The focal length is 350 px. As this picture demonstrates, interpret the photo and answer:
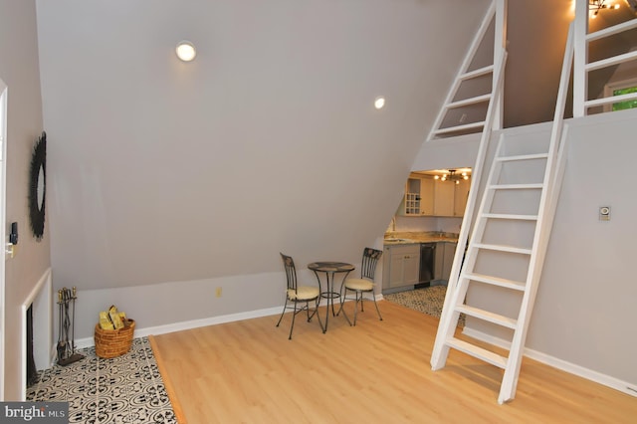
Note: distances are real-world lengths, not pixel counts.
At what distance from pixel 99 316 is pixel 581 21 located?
5341 millimetres

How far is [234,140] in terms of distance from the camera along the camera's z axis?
3.02 metres

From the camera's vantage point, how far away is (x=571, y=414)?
248 centimetres

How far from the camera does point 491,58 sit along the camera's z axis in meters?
3.99

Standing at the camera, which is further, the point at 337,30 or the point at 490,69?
the point at 490,69

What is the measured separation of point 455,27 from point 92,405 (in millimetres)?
4449

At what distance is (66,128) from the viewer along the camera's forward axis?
2.48 metres

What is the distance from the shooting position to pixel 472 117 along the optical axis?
14.8 ft

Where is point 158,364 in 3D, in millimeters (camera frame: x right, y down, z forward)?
(-1418, 1356, 3117)

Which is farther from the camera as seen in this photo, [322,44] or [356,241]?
[356,241]

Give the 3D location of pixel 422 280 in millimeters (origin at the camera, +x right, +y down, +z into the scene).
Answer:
(1808, 1185, 6105)

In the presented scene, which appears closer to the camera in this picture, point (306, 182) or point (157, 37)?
point (157, 37)

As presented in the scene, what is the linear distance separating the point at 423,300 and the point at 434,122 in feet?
8.98

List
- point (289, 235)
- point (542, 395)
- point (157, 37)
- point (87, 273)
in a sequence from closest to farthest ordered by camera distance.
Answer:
1. point (157, 37)
2. point (542, 395)
3. point (87, 273)
4. point (289, 235)

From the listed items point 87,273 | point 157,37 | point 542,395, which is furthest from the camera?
point 87,273

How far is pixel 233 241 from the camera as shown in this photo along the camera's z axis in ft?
12.9

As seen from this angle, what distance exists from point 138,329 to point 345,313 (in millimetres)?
2502

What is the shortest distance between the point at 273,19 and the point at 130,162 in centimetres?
157

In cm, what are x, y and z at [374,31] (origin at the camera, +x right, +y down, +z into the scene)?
(47, -151, 293)

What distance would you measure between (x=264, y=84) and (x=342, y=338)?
8.88 ft

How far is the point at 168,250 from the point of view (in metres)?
3.65

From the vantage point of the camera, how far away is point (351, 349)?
3541 millimetres

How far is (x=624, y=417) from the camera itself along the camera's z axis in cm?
245
